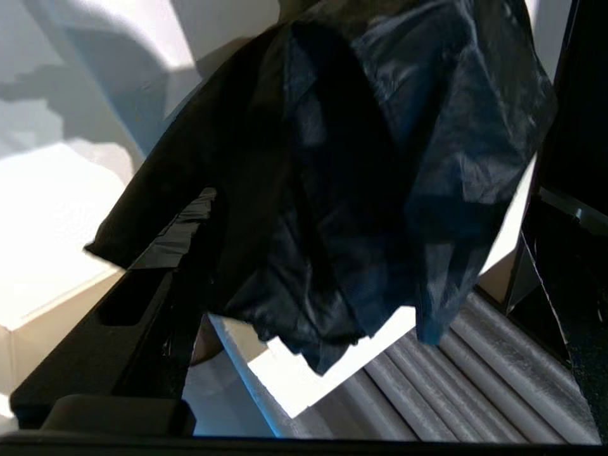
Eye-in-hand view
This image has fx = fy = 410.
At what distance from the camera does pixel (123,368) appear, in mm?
68 millimeters.

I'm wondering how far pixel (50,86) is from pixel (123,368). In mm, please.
246 millimeters.

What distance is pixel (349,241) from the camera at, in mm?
137 millimeters.

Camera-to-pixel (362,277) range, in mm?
143 millimeters.

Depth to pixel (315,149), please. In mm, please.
126 millimeters.

